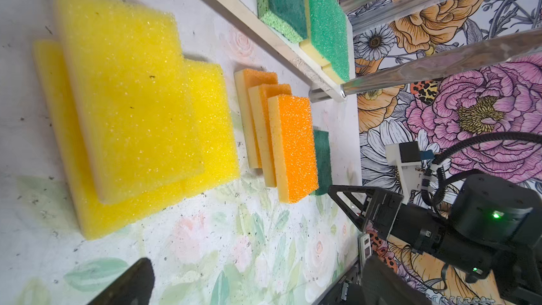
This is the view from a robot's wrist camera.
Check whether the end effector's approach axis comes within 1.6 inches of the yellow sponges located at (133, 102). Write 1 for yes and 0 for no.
0
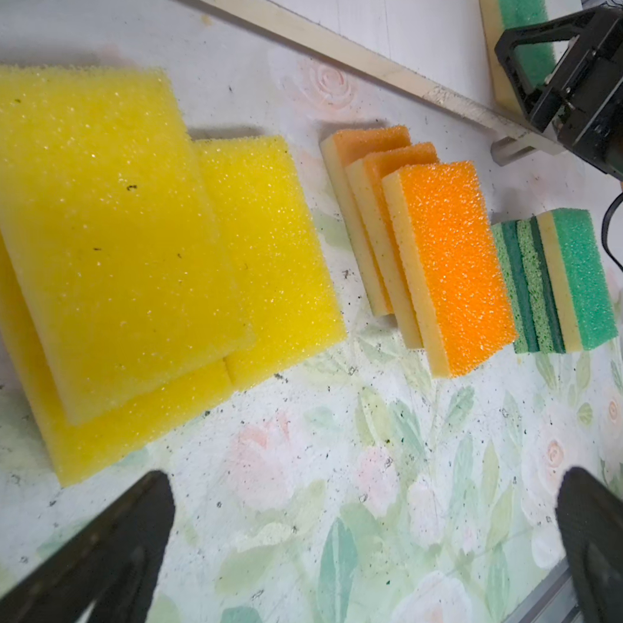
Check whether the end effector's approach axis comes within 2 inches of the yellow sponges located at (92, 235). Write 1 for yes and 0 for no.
0
